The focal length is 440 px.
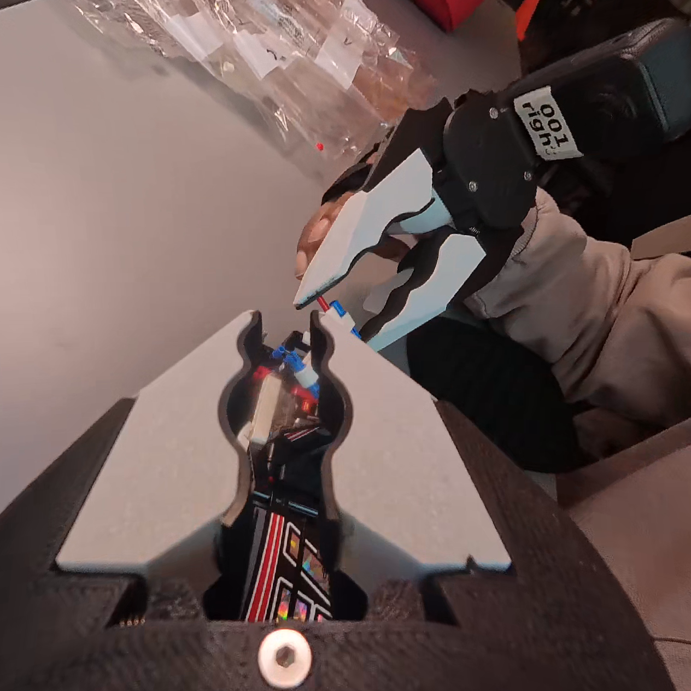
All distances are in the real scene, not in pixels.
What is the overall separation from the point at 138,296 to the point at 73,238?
5.2 cm

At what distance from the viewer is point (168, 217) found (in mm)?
304

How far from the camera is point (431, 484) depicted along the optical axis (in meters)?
0.078

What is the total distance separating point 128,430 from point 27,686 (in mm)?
45

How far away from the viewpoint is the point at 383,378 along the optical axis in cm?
10.5

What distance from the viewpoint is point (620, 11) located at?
3.688 m

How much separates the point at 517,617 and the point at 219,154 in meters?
0.392

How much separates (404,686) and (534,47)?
5415 mm

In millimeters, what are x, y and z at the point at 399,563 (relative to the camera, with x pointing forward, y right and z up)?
(66, 8, -32)

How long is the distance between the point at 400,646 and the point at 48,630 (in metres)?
0.044

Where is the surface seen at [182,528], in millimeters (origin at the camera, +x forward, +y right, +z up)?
(65, -25, -29)

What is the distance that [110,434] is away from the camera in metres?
0.080

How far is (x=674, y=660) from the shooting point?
27.7 centimetres

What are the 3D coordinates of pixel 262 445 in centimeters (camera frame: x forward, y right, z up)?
(20.3, -4.0, -4.7)

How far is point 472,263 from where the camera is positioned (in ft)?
0.840

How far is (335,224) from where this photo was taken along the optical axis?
8.66 inches

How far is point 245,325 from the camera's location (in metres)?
0.120
